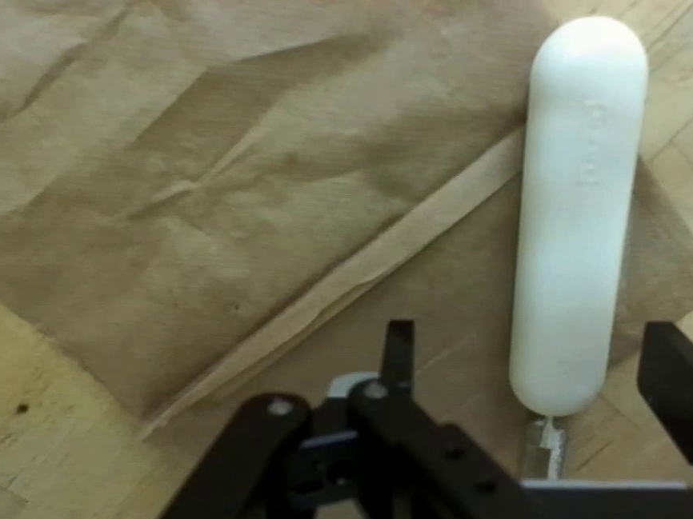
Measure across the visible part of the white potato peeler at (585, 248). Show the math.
Real size ≈ 2.9 cm
Opposite edges: (517, 243), (624, 252)
Size in pixels = sqrt((624 - 517)^2 + (252 - 243)^2) = 107 px
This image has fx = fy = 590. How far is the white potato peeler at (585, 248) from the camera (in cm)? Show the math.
Distance = focal length * real size / size in pixels = 590 * 2.9 / 107 = 16.0 cm
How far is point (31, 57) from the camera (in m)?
0.142
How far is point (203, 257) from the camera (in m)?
0.166
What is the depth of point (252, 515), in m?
0.088
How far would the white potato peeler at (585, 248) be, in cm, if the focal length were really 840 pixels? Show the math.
Distance = focal length * real size / size in pixels = 840 * 2.9 / 107 = 22.8 cm
